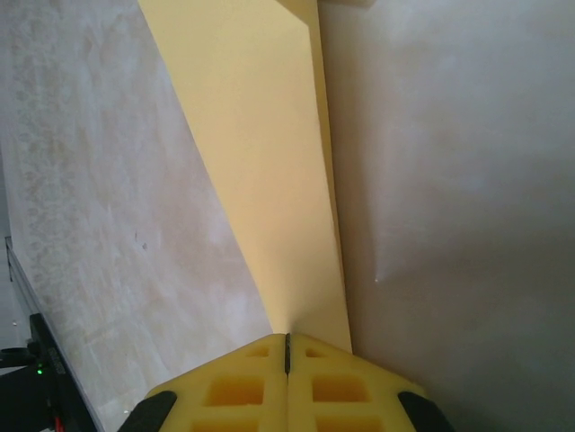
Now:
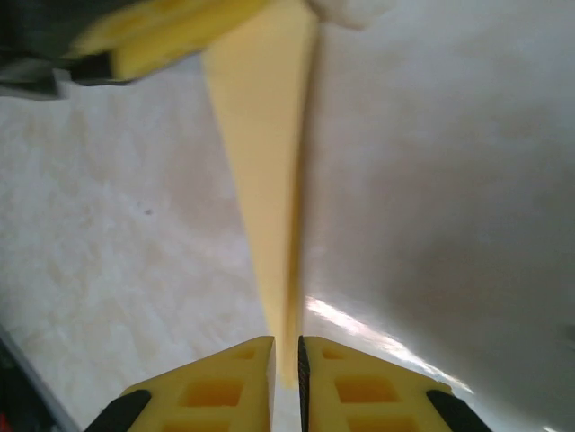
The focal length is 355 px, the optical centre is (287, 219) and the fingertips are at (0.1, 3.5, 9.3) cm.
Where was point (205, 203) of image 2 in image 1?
[193, 245]
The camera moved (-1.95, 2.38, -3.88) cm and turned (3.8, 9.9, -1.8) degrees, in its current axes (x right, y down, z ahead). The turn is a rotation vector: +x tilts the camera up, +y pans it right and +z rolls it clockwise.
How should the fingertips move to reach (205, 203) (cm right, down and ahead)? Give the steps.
Match in image 1: (193, 245)
Lens distortion: small
Without the rotation = (193, 245) rotated by (-3.8, -9.9, 1.8) degrees = (121, 267)
Shift in x = 121 - 205 = -84 px
Pixels from centre = 121 - 287 = -166 px
Depth = (focal length * move right - pixels from centre * move ahead) / shift = (355 * (-1.95) - (-166) * (-3.88)) / (-84) = (-692.25 - 644.08) / (-84) = -1336.33 / (-84) = 15.9 cm
Right of the camera = (x - centre x) * depth / focal length = (205 - 287) * 15.9 / 355 = -3.7 cm
Down from the camera = (y - centre y) * depth / focal length = (203 - 219) * 15.9 / 355 = -0.7 cm
From the fingertips = (right, down, depth) - fingertips = (-3.7, -0.7, 15.9) - (0.1, 3.5, 9.3) = (-3.8, -4.2, 6.6) cm
Would closing now pinch that exact spot? no
